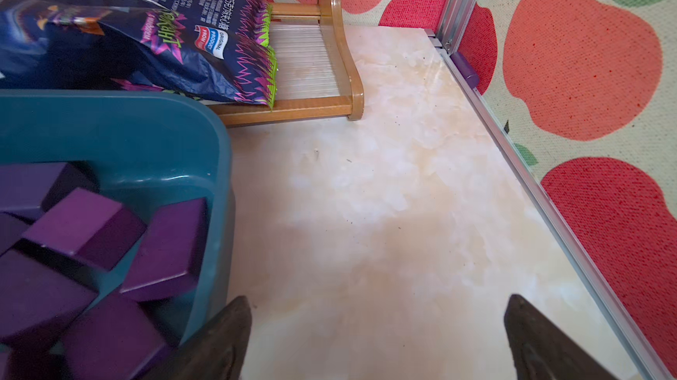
In this wrist-cam shot, is the wooden rack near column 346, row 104 on the left or the right side of the fingers? left
how much to nudge the hand left or right for the dark snack bag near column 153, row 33 left 143 mm
From the fingertips, how far forward (along the gripper axis) is the wooden rack? ~172 mm
